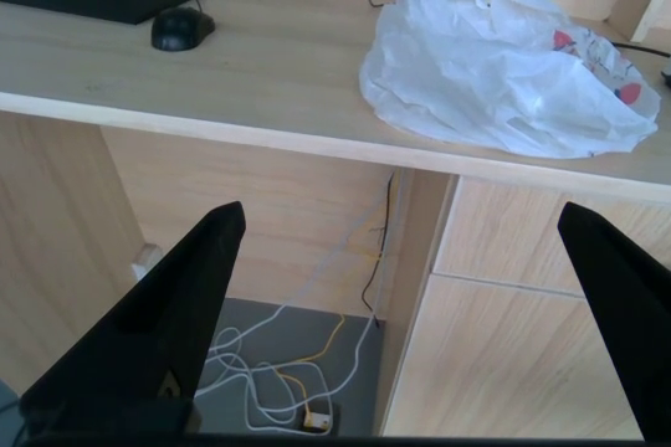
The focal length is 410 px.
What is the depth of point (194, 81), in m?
0.392
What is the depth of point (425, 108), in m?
0.333
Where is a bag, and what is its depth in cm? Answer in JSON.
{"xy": [500, 75], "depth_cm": 27.1}
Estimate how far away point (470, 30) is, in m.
0.501
